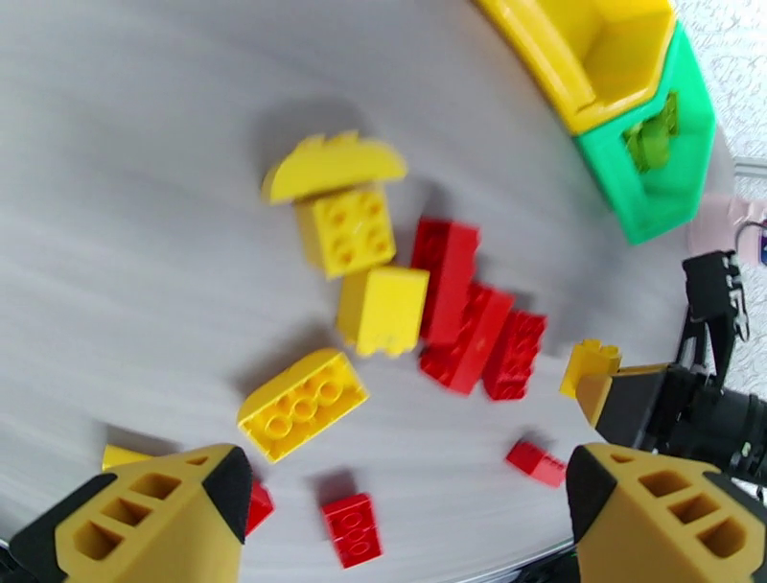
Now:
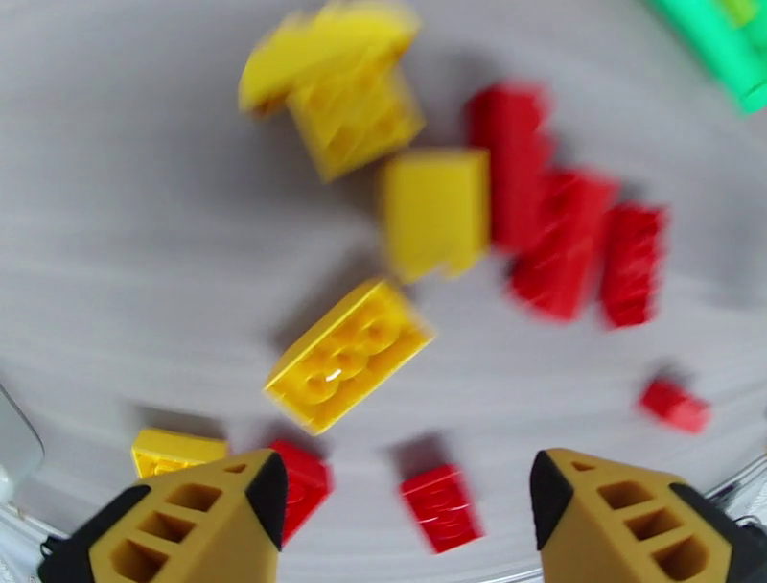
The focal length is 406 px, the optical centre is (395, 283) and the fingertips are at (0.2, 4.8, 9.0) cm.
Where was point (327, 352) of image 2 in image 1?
[288, 400]
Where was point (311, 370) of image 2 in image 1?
[274, 413]
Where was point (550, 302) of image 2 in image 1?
[453, 379]
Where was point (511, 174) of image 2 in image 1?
[445, 290]
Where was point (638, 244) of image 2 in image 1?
[519, 343]
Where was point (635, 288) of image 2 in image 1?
[513, 373]
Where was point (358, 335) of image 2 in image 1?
[315, 390]
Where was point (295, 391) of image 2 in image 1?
[259, 428]
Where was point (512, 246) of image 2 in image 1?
[434, 339]
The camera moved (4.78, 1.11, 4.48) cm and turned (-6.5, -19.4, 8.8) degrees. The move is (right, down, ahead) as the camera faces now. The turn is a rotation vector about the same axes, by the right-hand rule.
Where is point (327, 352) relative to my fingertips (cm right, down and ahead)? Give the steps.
In image 1: (288, 400)
Lens distortion: small
Corrected for the turn = (288, 400) rotated by (6.5, 19.4, -8.8) degrees = (443, 353)
Disparity in x = 443 − 327 = 116 px
Pixels from centre = 443 − 395 = 48 px
Depth = (focal length × move right − pixels from centre × move ahead) ÷ disparity = (406 × 4.78 − 48 × 4.48) ÷ 116 = (1940.68 − 215.04) ÷ 116 = 1725.64 ÷ 116 = 14.9 cm
Right of the camera = (x − centre x) × depth ÷ focal length = (327 − 395) × 14.9 ÷ 406 = -2.5 cm
Down from the camera = (y − centre y) × depth ÷ focal length = (352 − 283) × 14.9 ÷ 406 = 2.5 cm
Offset = (right, down, depth) − fingertips = (-2.5, 2.5, 14.9) − (0.2, 4.8, 9.0) = (-2.7, -2.3, 5.9) cm
Between the fingers? no
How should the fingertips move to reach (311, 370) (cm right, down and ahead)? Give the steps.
In image 1: (274, 413)
Lens distortion: small
Corrected for the turn = (274, 413) rotated by (6.5, 19.4, -8.8) degrees = (432, 366)
Disparity in x = 432 − 311 = 121 px
Pixels from centre = 432 − 395 = 37 px
Depth = (focal length × move right − pixels from centre × move ahead) ÷ disparity = (406 × 4.78 − 37 × 4.48) ÷ 121 = (1940.68 − 165.76) ÷ 121 = 1774.92 ÷ 121 = 14.7 cm
Right of the camera ≈ -3.2 cm
Down from the camera ≈ 3.2 cm
Offset = (right, down, depth) − fingertips = (-3.2, 3.2, 14.7) − (0.2, 4.8, 9.0) = (-3.4, -1.6, 5.7) cm
Between the fingers? no
